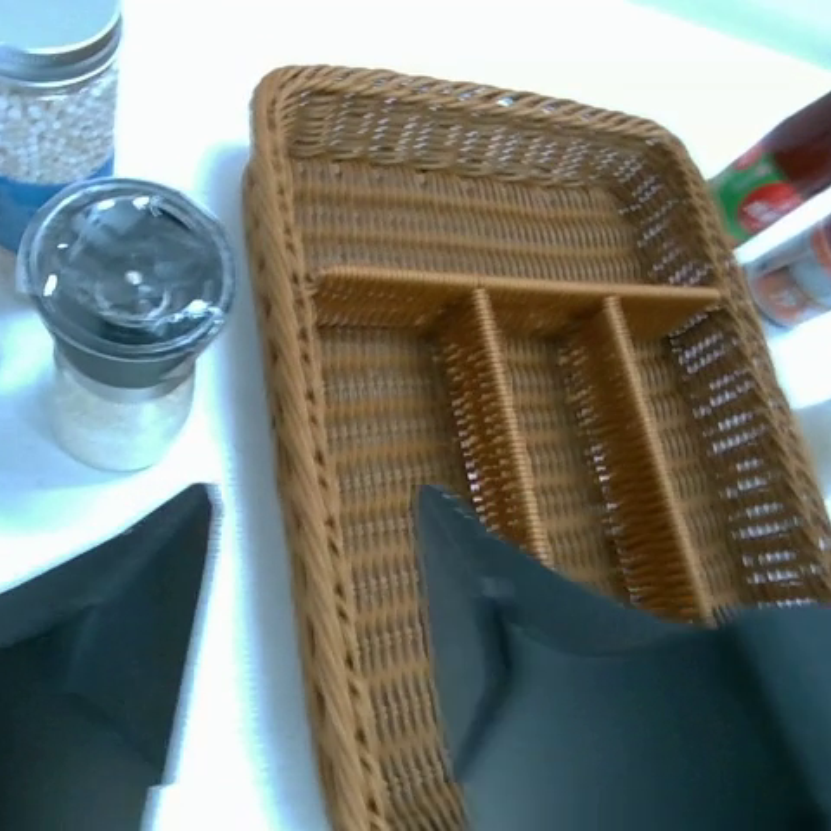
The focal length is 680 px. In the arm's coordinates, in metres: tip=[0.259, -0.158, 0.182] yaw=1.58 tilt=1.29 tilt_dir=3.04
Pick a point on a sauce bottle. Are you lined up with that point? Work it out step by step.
Sauce bottle: pixel (805, 154)
Spot straight below the gripper: (189, 600)
Offset right in the picture ≈ 0.332 m
Offset up in the picture ≈ 0.265 m
Picture right, in the arm's axes = (cos(yaw), sin(yaw)) = (cos(1.58), sin(1.58)) = (-0.009, 1.000)
Picture up, in the arm's axes = (-sin(yaw), cos(yaw)) = (-1.000, -0.009)
Move = offset right * picture right + offset up * picture up = 0.332 * (-0.009, 1.000) + 0.265 * (-1.000, -0.009) = (-0.268, 0.330) m
Goal = tip + move = (0.259, -0.158) + (-0.268, 0.330) = (-0.009, 0.172) m
Length of the move = sqrt((-0.268)^2 + 0.330^2) = 0.425 m
Lined up (within 0.02 m)? 0.425 >= 0.02, so no
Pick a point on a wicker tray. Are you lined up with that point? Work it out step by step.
Wicker tray: pixel (509, 321)
Spot straight below the gripper: (189, 600)
Offset right in the picture ≈ 0.159 m
Offset up in the picture ≈ 0.156 m
Picture right, in the arm's axes = (cos(yaw), sin(yaw)) = (cos(1.58), sin(1.58)) = (-0.009, 1.000)
Picture up, in the arm's axes = (-sin(yaw), cos(yaw)) = (-1.000, -0.009)
Move = offset right * picture right + offset up * picture up = 0.159 * (-0.009, 1.000) + 0.156 * (-1.000, -0.009) = (-0.157, 0.158) m
Goal = tip + move = (0.259, -0.158) + (-0.157, 0.158) = (0.102, 0.000) m
Length of the move = sqrt((-0.157)^2 + 0.158^2) = 0.223 m
Lined up (within 0.02 m)? 0.223 >= 0.02, so no
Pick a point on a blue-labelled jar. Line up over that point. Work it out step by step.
Blue-labelled jar: pixel (28, 68)
Spot straight below the gripper: (189, 600)
Offset right in the picture ≈ -0.081 m
Offset up in the picture ≈ 0.131 m
Picture right, in the arm's axes = (cos(yaw), sin(yaw)) = (cos(1.58), sin(1.58)) = (-0.009, 1.000)
Picture up, in the arm's axes = (-sin(yaw), cos(yaw)) = (-1.000, -0.009)
Move = offset right * picture right + offset up * picture up = -0.081 * (-0.009, 1.000) + 0.131 * (-1.000, -0.009) = (-0.130, -0.082) m
Goal = tip + move = (0.259, -0.158) + (-0.130, -0.082) = (0.129, -0.240) m
Length of the move = sqrt((-0.130)^2 + (-0.082)^2) = 0.154 m
Lined up before the move (within 0.02 m)? 0.154 >= 0.02, so no
